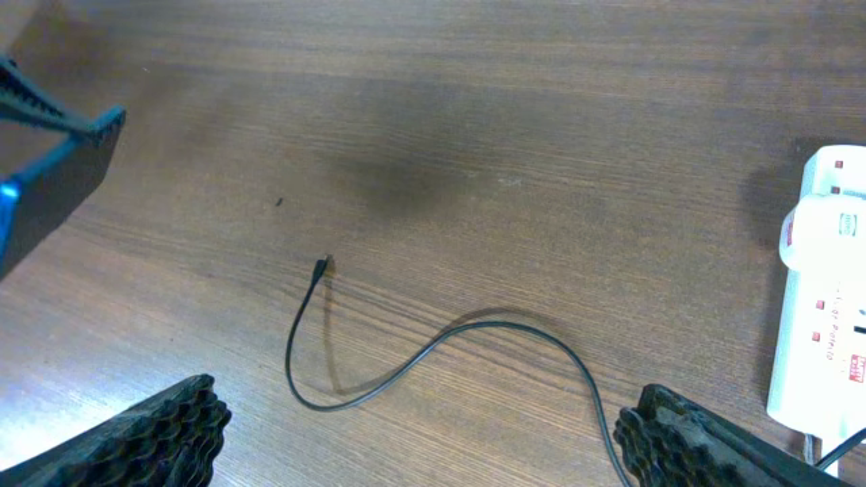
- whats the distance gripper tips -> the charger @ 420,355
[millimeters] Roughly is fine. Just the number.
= 295
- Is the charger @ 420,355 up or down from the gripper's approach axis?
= down
